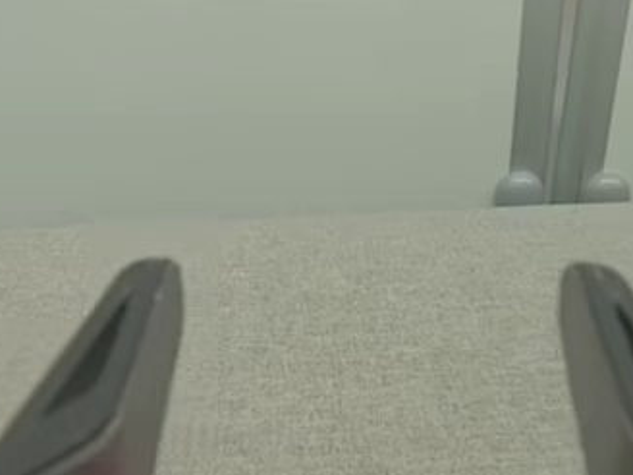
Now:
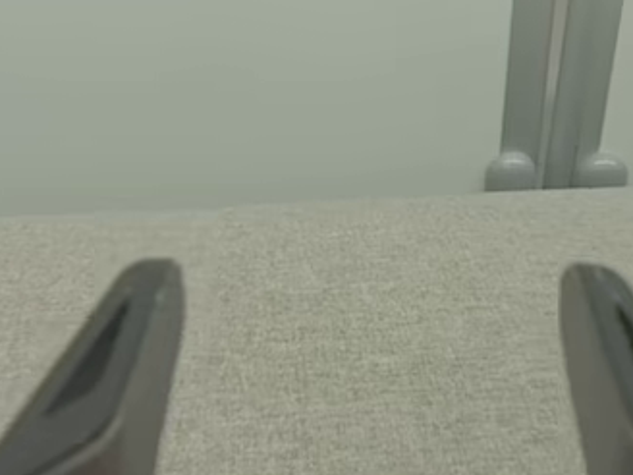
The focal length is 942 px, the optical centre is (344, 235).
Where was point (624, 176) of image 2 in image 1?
[626, 193]
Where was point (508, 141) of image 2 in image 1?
[516, 161]
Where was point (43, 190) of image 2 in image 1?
[76, 204]
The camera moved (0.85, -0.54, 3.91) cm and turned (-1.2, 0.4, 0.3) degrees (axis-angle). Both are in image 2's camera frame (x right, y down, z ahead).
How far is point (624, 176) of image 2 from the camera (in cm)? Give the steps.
Match in image 1: (626, 193)
Lens distortion: small
Corrected for the turn = (626, 193) rotated by (1.2, -0.4, -0.3) degrees = (619, 172)
Disparity in x = 619 - 624 = -5 px, too small to triangulate
Depth ≈ 72.7 cm
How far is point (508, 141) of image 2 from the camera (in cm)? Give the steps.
Match in image 1: (516, 161)
Lens distortion: small
Corrected for the turn = (516, 161) rotated by (1.2, -0.4, -0.3) degrees = (509, 140)
Disparity in x = 509 - 508 = 1 px, too small to triangulate
Depth ≈ 71.5 cm
